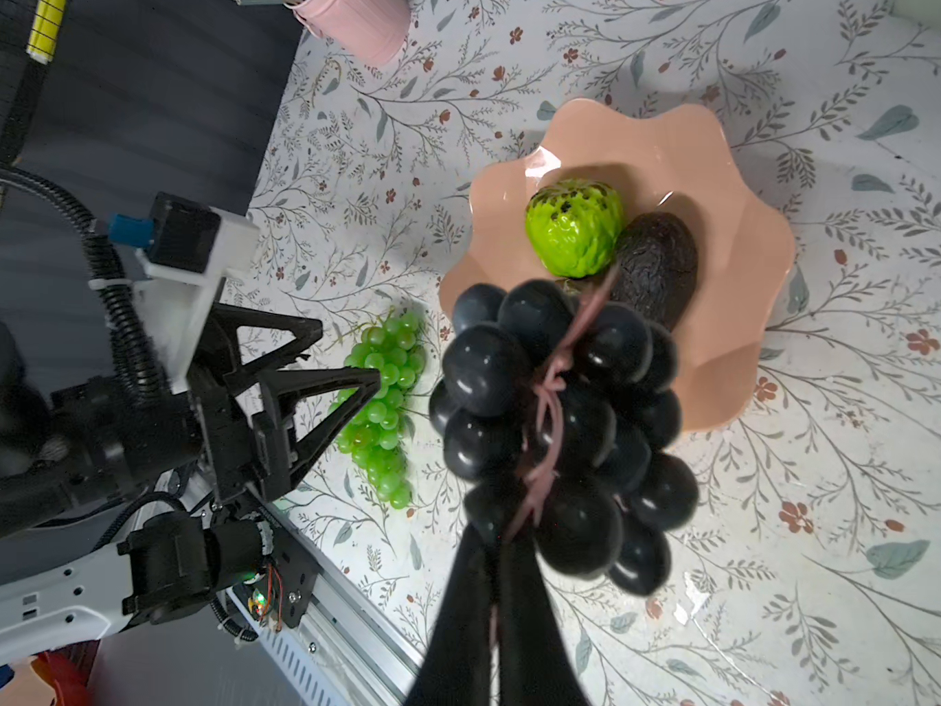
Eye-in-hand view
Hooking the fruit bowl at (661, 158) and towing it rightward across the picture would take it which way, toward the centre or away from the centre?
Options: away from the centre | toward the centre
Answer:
away from the centre
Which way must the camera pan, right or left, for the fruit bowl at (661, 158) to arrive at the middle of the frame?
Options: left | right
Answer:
right
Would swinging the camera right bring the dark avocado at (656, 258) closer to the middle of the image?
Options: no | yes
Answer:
yes
